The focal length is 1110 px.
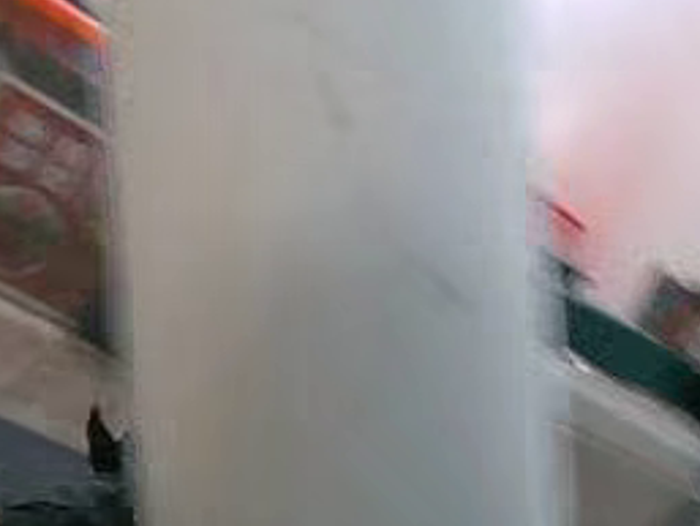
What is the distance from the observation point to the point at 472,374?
7.2cm

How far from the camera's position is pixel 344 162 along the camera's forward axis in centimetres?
7.0

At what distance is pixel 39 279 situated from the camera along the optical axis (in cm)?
94.9

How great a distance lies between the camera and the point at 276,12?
2.81 inches

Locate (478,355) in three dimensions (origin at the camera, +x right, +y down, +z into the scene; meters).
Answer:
(0.008, 0.006, 0.072)

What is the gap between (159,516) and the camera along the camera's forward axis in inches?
2.86

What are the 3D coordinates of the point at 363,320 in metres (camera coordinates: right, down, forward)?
(0.001, 0.004, 0.070)

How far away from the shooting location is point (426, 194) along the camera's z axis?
0.071 m

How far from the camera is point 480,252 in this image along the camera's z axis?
0.073 m

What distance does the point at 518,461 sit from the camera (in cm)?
7.4

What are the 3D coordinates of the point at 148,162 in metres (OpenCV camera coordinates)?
(-0.013, -0.006, 0.075)

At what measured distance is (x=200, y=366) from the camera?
0.074 m

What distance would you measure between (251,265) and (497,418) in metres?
0.019

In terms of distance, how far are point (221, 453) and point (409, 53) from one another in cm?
2.9
